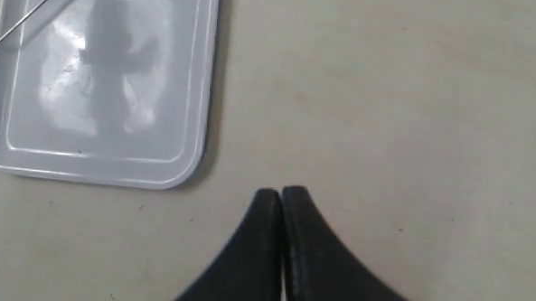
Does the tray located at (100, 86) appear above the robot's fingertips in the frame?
yes
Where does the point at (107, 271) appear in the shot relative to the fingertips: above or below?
below
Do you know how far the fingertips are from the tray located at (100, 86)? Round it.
about 26 cm
